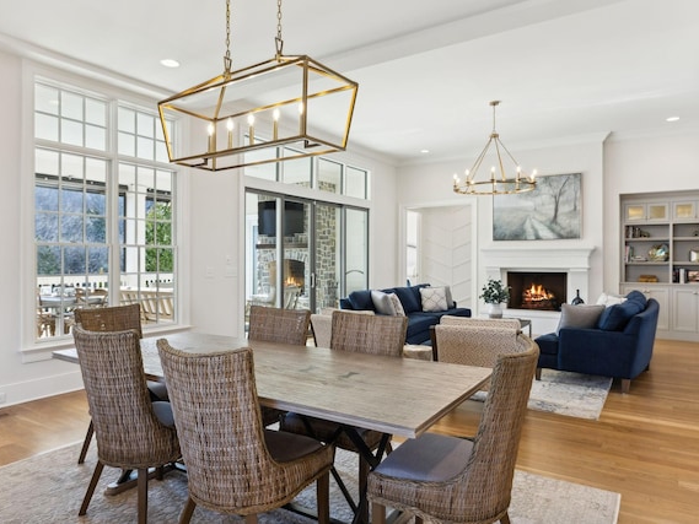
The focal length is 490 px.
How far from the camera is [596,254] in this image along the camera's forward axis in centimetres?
742

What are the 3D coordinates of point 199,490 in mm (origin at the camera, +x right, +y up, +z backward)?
(-529, -806, -1717)

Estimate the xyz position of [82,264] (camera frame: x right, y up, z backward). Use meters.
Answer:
(-2.50, -0.02, -4.56)

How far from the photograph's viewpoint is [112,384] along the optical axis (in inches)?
80.5

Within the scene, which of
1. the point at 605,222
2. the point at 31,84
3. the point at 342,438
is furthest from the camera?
the point at 605,222

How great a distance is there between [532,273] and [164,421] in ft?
23.2

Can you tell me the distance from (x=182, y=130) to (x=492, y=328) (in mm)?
3842

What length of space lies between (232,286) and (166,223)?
108 centimetres

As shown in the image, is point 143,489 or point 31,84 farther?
point 31,84

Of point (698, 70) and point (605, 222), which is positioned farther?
point (605, 222)

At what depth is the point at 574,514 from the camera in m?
2.34

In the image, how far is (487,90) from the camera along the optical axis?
5.40 meters

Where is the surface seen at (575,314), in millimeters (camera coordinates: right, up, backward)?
(2166, -507, -4699)

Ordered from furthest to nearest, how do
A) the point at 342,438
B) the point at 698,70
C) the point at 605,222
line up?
the point at 605,222 → the point at 698,70 → the point at 342,438

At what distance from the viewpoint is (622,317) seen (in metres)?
4.45

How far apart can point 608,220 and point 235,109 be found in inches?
225

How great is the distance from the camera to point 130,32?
3.80 metres

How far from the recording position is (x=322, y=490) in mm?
2019

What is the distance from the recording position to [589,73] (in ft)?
16.2

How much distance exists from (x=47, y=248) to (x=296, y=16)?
2.94 meters

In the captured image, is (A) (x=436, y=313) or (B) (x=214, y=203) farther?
(A) (x=436, y=313)

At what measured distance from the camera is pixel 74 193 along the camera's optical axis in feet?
14.8

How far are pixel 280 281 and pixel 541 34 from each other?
13.9 feet
